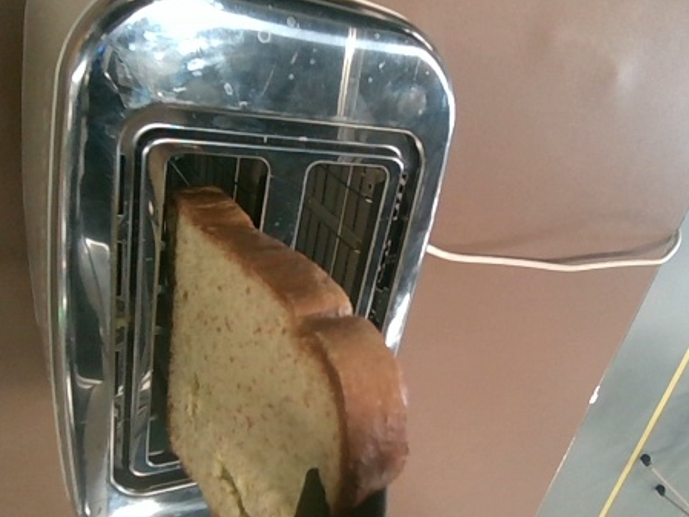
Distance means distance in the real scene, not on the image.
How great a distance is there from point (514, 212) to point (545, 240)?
62mm

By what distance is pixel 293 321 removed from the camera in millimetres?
153

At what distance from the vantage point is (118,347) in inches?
8.93

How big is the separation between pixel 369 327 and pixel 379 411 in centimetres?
2.4

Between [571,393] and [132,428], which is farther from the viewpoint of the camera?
[571,393]

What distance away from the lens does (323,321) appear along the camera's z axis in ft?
0.499

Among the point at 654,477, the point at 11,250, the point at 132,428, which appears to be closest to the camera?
the point at 132,428

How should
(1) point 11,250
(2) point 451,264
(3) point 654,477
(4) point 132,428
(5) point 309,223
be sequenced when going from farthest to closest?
1. (3) point 654,477
2. (2) point 451,264
3. (1) point 11,250
4. (5) point 309,223
5. (4) point 132,428

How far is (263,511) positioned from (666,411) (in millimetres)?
3299

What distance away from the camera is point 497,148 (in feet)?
1.680

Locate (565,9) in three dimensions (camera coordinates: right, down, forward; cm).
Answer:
(18.0, -20.2, 47.9)

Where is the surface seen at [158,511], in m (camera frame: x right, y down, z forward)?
(-0.084, 0.115, 0.268)

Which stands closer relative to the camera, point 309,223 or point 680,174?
point 309,223

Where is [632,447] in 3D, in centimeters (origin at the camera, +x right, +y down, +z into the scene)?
(149.9, 98.1, 292.4)

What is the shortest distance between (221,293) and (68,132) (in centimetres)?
6.7

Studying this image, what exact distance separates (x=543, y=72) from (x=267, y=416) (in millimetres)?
431

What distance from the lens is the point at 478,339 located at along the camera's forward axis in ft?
2.020

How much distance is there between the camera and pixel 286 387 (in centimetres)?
15.6

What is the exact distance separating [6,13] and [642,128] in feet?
1.777

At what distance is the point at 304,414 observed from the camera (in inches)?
5.85

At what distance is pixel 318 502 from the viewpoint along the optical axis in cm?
13.8

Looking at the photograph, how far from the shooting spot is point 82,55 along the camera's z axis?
18.3cm

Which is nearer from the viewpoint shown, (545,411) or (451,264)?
(451,264)
